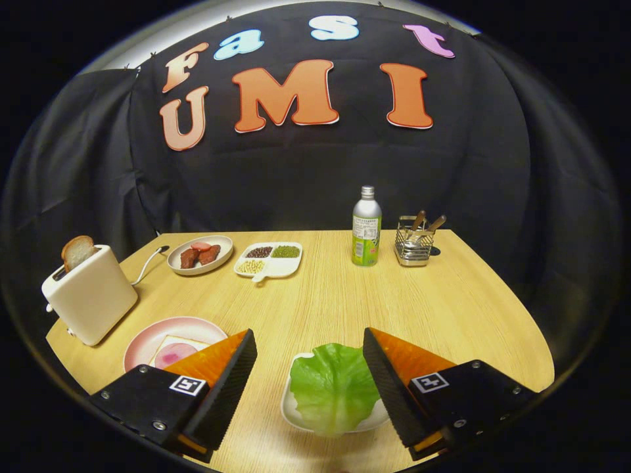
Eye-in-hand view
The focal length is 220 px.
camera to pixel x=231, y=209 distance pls 82.9 cm
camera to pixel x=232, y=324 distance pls 32.3 cm
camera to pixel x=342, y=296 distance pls 37.5 cm
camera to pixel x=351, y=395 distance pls 17.4 cm
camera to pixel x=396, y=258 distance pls 47.1 cm
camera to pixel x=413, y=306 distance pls 32.8 cm
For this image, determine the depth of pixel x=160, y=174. 83.1 cm
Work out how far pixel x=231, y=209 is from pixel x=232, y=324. 62.1 cm
